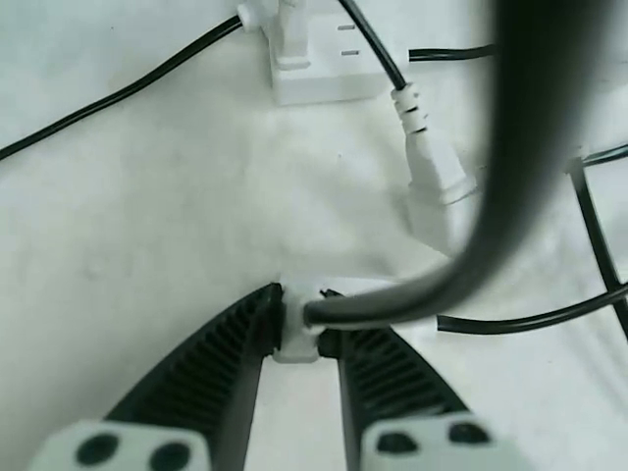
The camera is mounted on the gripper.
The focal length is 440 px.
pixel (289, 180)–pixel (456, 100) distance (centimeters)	7
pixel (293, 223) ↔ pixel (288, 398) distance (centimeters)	6
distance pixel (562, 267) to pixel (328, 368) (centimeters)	9
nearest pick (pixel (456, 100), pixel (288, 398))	pixel (288, 398)
